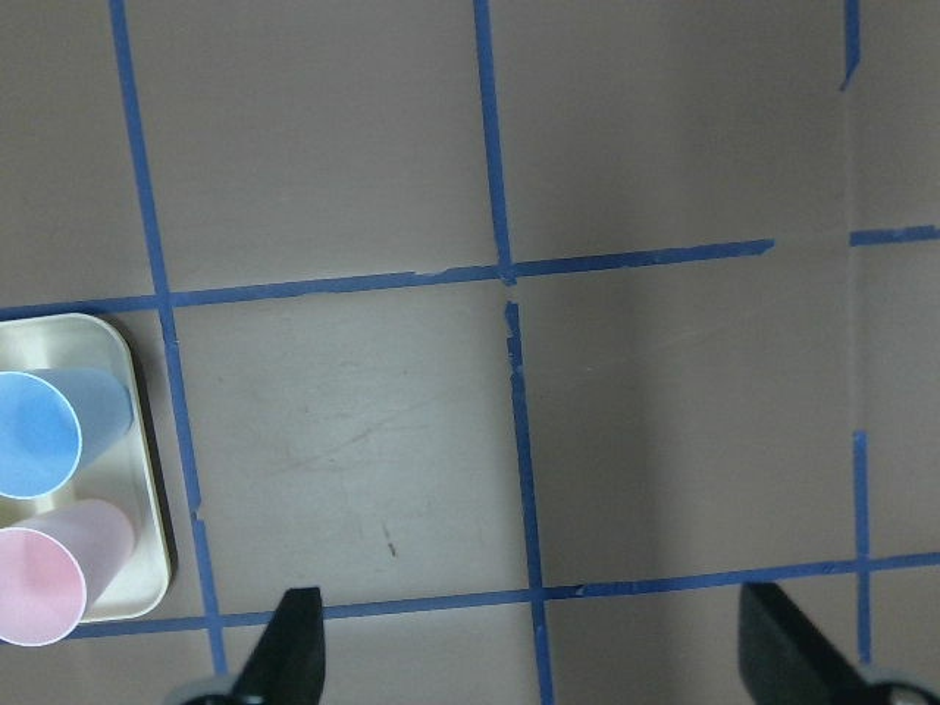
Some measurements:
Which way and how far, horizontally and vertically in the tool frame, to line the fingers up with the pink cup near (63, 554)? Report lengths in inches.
left by 10.9 inches; down by 4.0 inches

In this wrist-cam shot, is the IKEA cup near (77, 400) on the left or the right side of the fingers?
left

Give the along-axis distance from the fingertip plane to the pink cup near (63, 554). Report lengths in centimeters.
about 26.2 centimeters

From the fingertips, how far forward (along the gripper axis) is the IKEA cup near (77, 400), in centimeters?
about 25.3 centimeters

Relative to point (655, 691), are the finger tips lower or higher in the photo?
higher

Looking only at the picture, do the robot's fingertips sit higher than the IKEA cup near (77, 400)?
no

